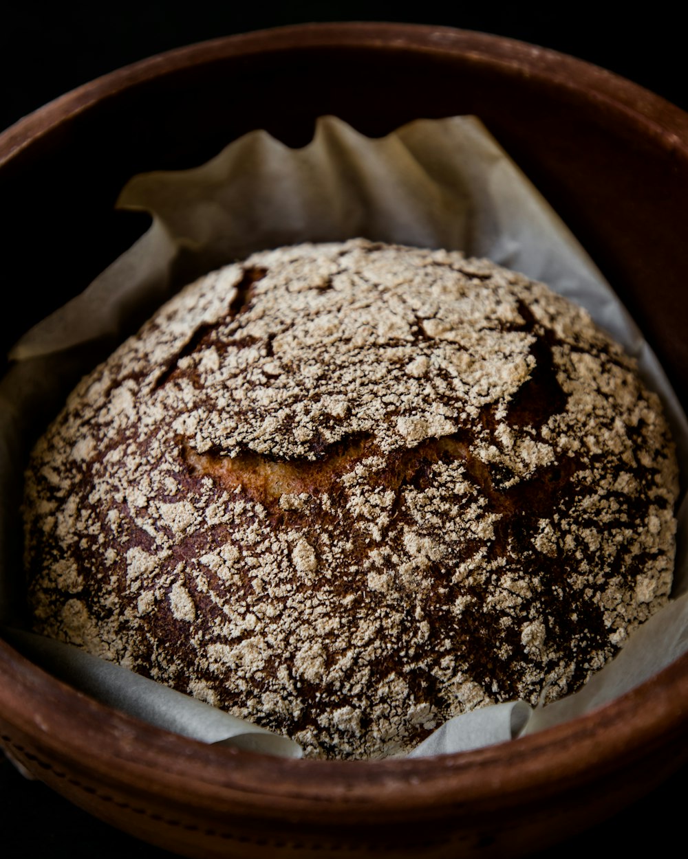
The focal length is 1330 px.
**Question:** Depth of the surface at [334, 611] from the viewer?
**Answer:** about 41.8 centimetres

**Question:** Depth of the bread loaf at [355, 497] from the viewer?
**Answer:** about 42.7 centimetres

**Question:** Depth of the surface at [642, 702] from the viewer?
**Answer:** about 36.0 centimetres

**Question:** Depth of the surface at [413, 35] from the viewer?
**Answer:** about 51.6 centimetres

